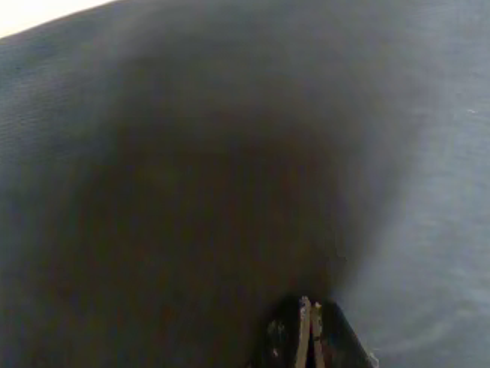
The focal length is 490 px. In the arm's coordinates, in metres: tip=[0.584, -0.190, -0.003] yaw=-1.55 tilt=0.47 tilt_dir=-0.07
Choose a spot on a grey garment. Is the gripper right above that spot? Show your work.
Grey garment: pixel (481, 96)
Where the gripper would land: (305, 314)
Error right in the picture ≈ 0.036 m
Error up in the picture ≈ 0.045 m
Picture right, in the arm's axes = (cos(yaw), sin(yaw)) = (cos(-1.55), sin(-1.55)) = (0.021, -1.000)
Picture up, in the arm's axes = (-sin(yaw), cos(yaw)) = (1.000, 0.021)
Move = error right × picture right + error up × picture up = 0.036 × (0.021, -1.000) + 0.045 × (1.000, 0.021) = (0.046, -0.035) m
New position = tip + move = (0.584, -0.190) + (0.046, -0.035) = (0.630, -0.225) m
Length of the move = √(0.046² + (-0.035)²) = 0.058 m
Lined up (within 0.02 m)? 0.058 ≥ 0.02, so no
